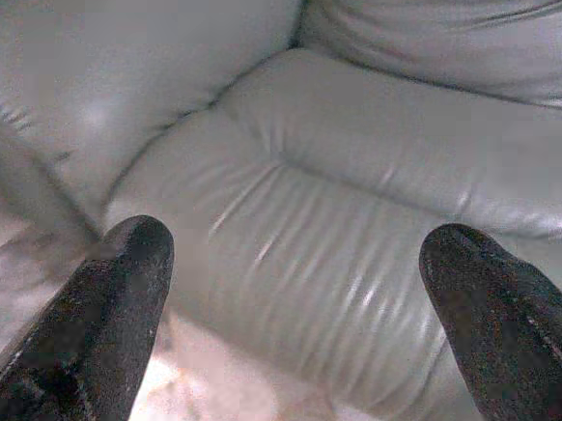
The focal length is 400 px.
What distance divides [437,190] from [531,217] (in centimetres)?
11.3

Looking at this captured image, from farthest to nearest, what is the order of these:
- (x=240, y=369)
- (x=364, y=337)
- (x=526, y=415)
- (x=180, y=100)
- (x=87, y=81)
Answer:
1. (x=240, y=369)
2. (x=180, y=100)
3. (x=87, y=81)
4. (x=364, y=337)
5. (x=526, y=415)

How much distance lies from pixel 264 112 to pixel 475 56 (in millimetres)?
358

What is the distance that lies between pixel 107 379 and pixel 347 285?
363 mm

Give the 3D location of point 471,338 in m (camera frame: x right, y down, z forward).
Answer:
(0.039, 0.026, 0.082)

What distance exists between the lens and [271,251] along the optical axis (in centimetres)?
44.0

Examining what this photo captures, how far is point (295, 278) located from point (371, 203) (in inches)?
6.03

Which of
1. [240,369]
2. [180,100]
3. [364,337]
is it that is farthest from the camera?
[240,369]

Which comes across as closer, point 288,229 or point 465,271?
point 465,271

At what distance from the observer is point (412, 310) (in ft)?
1.277

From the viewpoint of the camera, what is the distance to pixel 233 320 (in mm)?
451

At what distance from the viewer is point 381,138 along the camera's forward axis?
1.898 ft

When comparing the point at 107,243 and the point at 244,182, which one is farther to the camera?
the point at 244,182

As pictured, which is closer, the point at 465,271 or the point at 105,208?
the point at 465,271

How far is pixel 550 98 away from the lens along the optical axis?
0.650 metres

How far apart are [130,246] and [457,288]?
0.236ft

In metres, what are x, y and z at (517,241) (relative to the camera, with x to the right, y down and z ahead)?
(0.279, 0.037, 0.468)

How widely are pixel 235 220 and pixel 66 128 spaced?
0.222 m

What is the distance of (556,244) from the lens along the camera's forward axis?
0.463 meters

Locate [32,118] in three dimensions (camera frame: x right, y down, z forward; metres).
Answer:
(-0.285, -0.106, 0.445)

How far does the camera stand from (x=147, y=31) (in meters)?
0.531

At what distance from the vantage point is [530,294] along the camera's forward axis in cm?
6.9

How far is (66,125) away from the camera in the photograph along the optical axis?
0.449 m
